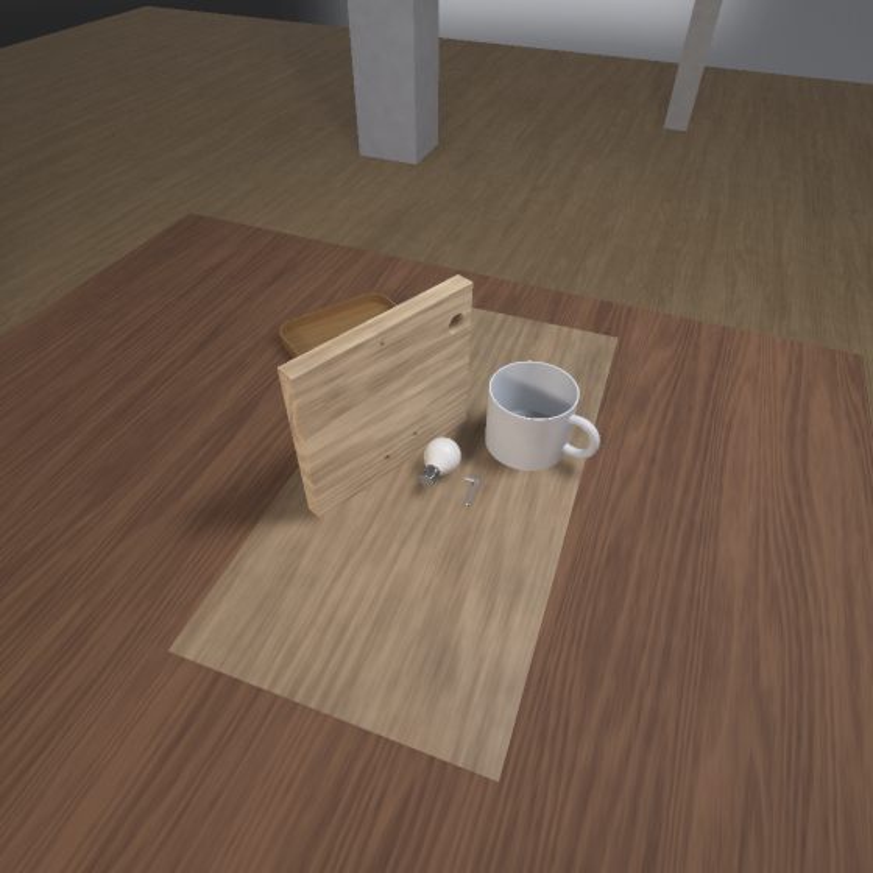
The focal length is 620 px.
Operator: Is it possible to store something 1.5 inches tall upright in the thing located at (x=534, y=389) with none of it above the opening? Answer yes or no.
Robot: Yes
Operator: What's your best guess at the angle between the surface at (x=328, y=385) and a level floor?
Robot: 90 degrees
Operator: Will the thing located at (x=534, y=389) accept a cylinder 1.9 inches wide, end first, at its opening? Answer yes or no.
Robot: Yes
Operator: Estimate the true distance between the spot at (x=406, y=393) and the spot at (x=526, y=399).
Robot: 6.7 inches
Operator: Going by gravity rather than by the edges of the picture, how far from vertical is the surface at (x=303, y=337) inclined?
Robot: 90 degrees
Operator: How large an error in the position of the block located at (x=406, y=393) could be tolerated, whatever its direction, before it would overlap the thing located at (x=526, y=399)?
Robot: 1.1 inches
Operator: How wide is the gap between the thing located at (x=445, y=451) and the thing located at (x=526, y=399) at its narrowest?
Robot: 1.5 inches
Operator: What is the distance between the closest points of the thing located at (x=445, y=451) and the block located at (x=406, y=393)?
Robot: 0.6 inches
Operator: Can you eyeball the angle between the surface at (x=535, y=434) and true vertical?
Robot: 0 degrees
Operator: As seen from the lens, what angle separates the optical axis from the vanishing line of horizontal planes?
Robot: 45 degrees
